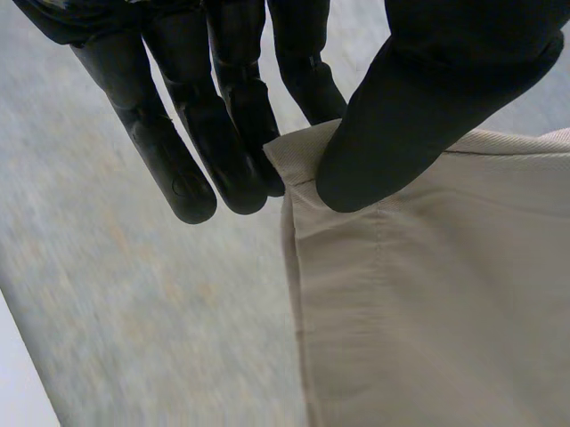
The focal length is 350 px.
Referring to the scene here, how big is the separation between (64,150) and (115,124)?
0.373ft

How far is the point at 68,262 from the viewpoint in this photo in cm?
66.5

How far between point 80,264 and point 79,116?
311mm

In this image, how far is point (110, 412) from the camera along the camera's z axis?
620 mm

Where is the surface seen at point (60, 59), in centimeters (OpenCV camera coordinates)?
(-48.8, -34.1, 74.8)

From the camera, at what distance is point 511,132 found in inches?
32.68

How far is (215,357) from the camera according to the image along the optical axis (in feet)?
2.162

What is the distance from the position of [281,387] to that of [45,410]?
0.418 m

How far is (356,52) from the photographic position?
31.64 inches

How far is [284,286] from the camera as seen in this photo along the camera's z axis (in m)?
0.702

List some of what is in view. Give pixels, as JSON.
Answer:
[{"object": "shorts", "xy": [428, 294]}]

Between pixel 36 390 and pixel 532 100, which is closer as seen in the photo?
pixel 36 390

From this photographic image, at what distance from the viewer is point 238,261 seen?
27.62 inches

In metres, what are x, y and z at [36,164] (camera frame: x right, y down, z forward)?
(-0.501, -0.106, 0.698)

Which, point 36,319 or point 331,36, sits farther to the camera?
point 331,36

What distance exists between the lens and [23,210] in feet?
2.221

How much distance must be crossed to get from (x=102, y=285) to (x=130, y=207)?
0.158m
